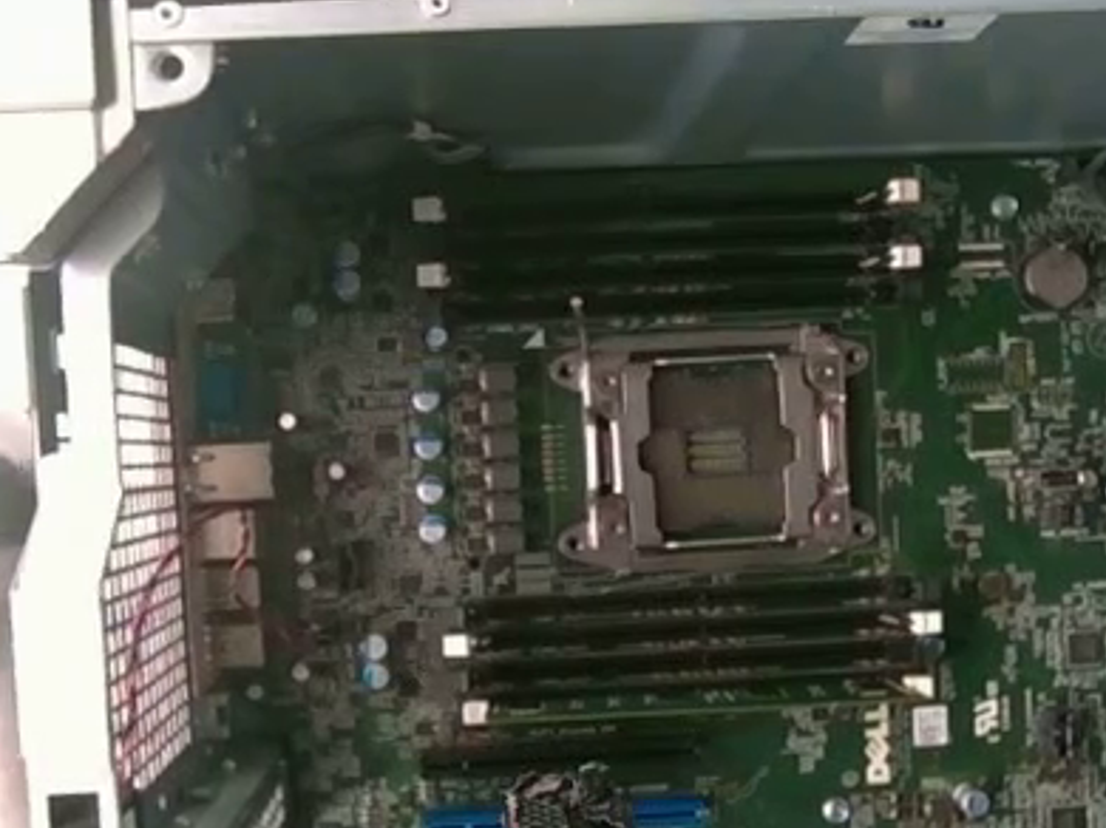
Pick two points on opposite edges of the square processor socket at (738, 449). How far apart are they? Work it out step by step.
Real span ≈ 8.4 cm
Edges: (585, 455), (846, 446)
Span in pixels = √((846 - 585)² + (455 - 446)²) = 261 px
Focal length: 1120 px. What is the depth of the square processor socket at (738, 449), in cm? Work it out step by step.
Distance from the camera = focal length × real span / span in pixels = 1120 × 8.4 / 261 = 36.0 cm
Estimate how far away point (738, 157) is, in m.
0.350
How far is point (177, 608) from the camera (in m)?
0.316
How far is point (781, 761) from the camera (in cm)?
36.6
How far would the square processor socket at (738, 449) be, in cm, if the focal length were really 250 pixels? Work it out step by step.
Distance from the camera = focal length × real span / span in pixels = 250 × 8.4 / 261 = 8.0 cm
